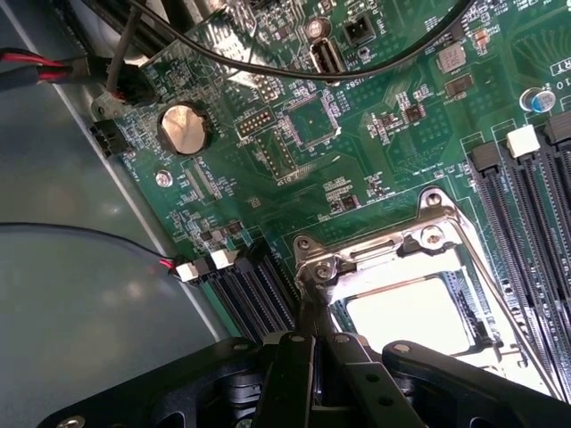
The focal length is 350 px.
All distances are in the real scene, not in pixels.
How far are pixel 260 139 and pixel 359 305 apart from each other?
0.270ft

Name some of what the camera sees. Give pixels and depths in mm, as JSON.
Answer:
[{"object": "coin battery", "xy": [182, 127], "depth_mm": 145}, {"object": "metal retention bracket", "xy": [428, 233], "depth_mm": 134}, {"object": "cpu", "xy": [411, 315], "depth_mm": 147}]

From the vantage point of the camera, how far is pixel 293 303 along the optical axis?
167 millimetres

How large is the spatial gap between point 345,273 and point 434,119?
0.07m

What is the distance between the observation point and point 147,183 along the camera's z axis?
167 mm

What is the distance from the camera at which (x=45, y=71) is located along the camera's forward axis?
111 mm

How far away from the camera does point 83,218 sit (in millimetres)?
141

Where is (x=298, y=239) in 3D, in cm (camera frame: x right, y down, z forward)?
(0.6, 0.9, 15.6)

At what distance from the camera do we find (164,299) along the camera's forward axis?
0.16 meters

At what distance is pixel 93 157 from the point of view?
155 millimetres

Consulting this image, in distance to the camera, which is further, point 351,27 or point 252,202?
point 252,202

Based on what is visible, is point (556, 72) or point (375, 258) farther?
point (375, 258)

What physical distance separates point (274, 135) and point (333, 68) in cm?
3.8

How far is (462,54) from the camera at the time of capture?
0.11 metres

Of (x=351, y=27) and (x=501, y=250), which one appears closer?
(x=351, y=27)

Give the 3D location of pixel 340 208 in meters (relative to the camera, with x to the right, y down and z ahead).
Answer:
(0.023, -0.004, 0.146)

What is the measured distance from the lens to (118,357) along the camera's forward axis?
13.4 centimetres

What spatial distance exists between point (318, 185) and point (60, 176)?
10.3cm
